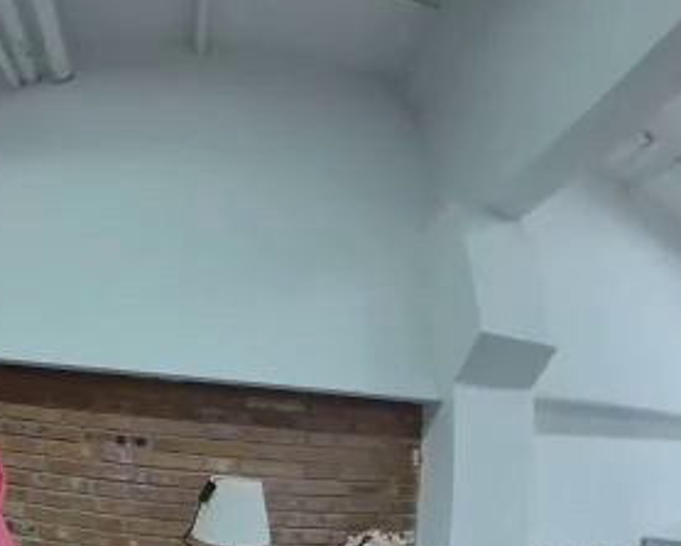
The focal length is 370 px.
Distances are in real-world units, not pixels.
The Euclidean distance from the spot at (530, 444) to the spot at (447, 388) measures 0.42 m.
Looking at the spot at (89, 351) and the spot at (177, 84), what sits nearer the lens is the spot at (89, 351).
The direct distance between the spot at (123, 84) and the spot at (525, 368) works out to 1.96 m.
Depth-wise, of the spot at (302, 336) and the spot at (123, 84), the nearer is the spot at (302, 336).
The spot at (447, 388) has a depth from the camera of 1.33 m.
